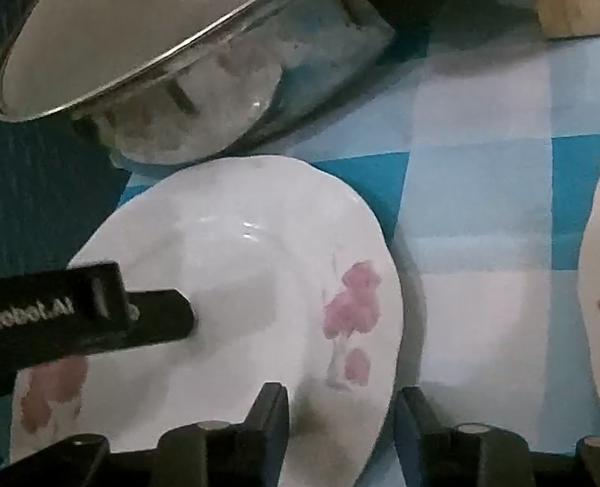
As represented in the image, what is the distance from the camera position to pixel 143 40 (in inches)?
12.41

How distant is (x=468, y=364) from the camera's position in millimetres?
166

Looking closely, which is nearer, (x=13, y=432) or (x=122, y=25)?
(x=13, y=432)

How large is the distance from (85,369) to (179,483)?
174 millimetres

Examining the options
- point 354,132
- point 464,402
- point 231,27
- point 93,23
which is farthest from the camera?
point 93,23

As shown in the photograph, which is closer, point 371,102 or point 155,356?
point 155,356

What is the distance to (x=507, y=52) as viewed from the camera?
228mm

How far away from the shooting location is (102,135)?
9.27 inches

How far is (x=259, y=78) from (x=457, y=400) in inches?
5.24

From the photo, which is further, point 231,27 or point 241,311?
point 241,311

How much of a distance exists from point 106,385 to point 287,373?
86 millimetres

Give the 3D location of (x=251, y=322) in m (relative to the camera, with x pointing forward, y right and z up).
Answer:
(0.205, -0.017, -0.028)

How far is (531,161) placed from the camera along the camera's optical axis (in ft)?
0.638

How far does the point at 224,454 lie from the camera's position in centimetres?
9.5

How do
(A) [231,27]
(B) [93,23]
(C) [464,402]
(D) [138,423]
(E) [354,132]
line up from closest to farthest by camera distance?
(C) [464,402] < (A) [231,27] < (D) [138,423] < (E) [354,132] < (B) [93,23]

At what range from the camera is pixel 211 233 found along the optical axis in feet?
0.771

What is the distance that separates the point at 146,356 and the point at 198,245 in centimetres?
5.0

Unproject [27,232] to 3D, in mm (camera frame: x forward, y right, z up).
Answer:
(641, -324, 16)

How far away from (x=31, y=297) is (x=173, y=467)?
2.80 inches

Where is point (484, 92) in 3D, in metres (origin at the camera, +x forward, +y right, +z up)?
(0.222, 0.074, 0.061)

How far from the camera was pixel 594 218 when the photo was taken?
153 millimetres

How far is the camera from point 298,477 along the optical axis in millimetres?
159

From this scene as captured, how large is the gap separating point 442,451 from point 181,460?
0.046m
